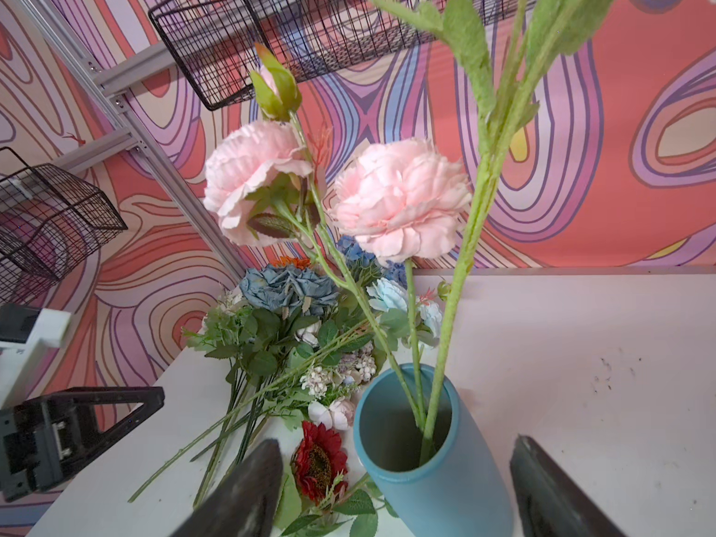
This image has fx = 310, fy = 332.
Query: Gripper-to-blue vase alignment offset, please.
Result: right: 37mm, down: 124mm
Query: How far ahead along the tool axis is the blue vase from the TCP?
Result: 57mm
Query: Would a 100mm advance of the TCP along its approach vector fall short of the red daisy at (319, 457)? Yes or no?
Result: yes
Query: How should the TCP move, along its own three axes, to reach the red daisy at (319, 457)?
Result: left: 91mm, down: 275mm, forward: 190mm
